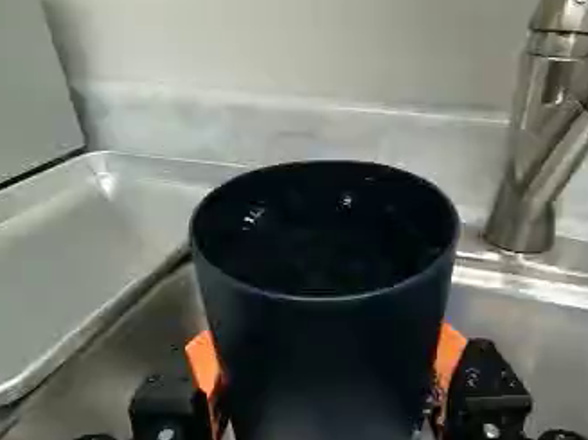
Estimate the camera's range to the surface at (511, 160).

30.5 centimeters

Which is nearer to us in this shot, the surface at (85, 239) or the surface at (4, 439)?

The surface at (4, 439)

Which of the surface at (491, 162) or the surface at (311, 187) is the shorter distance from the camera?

The surface at (311, 187)

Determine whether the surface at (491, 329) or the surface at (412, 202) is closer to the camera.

The surface at (412, 202)

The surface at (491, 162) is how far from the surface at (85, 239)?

39.1 centimeters

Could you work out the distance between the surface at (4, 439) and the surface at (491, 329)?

32.7 centimeters

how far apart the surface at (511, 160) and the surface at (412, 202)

22.0 centimeters

